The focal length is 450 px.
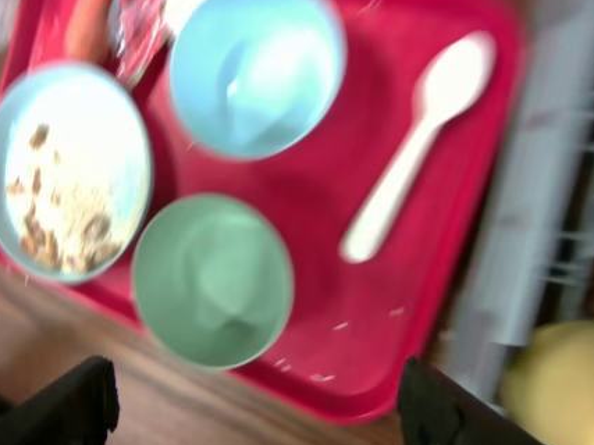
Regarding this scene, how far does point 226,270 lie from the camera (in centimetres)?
34.6

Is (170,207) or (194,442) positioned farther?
(194,442)

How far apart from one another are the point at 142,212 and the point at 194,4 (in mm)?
160

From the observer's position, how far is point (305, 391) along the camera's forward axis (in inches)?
13.09

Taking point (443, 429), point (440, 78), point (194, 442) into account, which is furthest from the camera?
point (194, 442)

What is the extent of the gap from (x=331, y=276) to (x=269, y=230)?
56 mm

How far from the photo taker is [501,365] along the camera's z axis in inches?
8.62

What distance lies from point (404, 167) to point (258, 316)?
0.148m

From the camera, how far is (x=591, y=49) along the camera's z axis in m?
0.202

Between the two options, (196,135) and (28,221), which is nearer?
(196,135)

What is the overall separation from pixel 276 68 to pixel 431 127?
0.387 ft

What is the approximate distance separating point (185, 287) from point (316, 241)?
111 mm

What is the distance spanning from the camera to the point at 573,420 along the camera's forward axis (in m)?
0.203

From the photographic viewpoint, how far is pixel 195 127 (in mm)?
310

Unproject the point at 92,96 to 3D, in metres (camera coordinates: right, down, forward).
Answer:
(-0.170, -0.105, 0.358)

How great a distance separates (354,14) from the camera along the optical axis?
31.7 cm

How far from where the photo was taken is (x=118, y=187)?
1.193ft

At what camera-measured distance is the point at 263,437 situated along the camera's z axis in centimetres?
34.9

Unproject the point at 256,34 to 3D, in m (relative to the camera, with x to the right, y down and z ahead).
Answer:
(-0.029, -0.137, 0.322)

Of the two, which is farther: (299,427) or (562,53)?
(299,427)

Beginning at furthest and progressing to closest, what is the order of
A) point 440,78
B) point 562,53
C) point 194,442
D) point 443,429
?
1. point 194,442
2. point 440,78
3. point 562,53
4. point 443,429

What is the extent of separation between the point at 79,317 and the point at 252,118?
0.773ft

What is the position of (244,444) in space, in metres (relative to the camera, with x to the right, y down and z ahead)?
(-0.042, 0.173, 0.353)
